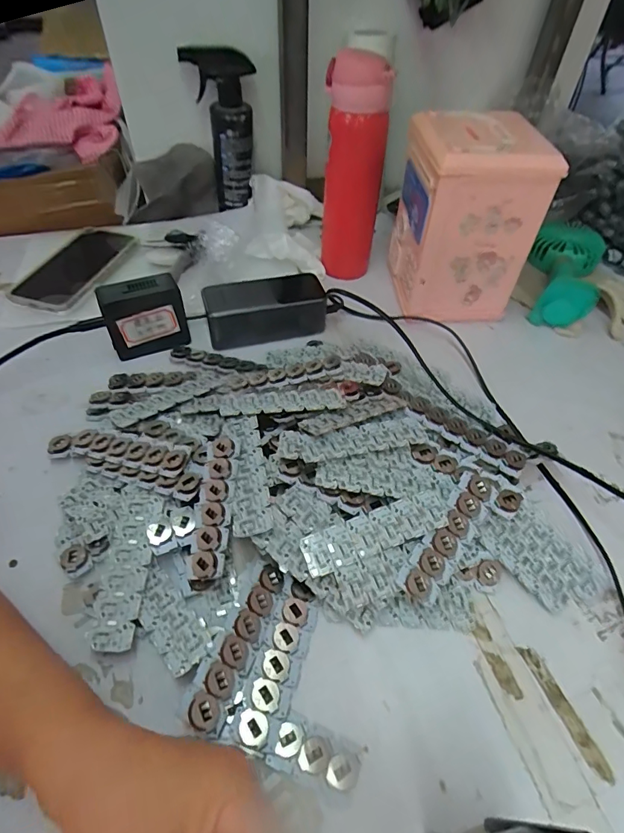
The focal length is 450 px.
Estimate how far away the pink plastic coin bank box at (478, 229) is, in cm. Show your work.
Edges: (478, 111), (478, 320)
Real span: about 23.5 cm
Apparent span = 320 - 111 = 209 px
Distance from the camera = focal length * real span / apparent span = 450 * 23.5 / 209 = 50.6 cm
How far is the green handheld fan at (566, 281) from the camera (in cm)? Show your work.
Edges: (564, 222), (564, 328)
Real span: about 13.4 cm
Apparent span = 328 - 222 = 106 px
Distance from the camera = focal length * real span / apparent span = 450 * 13.4 / 106 = 56.9 cm
